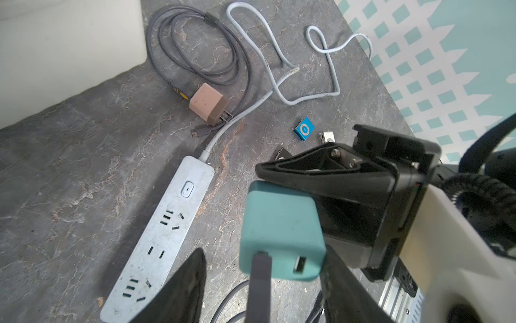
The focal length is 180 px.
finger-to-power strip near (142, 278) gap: 6.9 inches
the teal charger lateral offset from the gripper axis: Right by 0.4 inches
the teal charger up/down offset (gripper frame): Up by 0.7 inches
